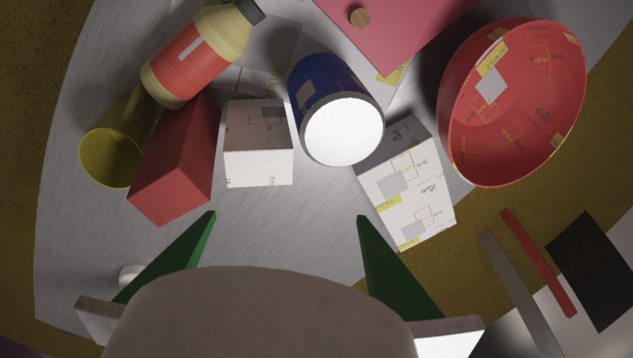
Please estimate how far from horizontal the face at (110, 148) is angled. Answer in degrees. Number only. 83
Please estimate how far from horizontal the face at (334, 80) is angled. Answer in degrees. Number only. 90
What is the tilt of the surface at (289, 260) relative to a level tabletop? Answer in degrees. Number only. 0
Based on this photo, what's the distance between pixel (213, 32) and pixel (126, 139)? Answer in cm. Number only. 19.0
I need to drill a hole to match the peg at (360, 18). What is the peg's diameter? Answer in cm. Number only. 2.0
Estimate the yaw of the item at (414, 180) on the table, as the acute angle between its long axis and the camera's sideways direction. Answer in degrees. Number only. 62
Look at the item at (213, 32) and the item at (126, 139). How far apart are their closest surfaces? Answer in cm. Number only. 0.9
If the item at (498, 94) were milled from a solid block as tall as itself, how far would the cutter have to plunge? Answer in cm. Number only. 8.3
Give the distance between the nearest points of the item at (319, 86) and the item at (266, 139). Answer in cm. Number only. 0.7
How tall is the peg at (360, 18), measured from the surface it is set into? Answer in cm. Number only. 1.0
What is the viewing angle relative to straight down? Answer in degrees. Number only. 41
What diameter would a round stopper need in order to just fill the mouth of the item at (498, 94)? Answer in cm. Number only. 21.7
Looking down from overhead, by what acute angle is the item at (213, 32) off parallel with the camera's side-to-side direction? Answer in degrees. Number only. 34
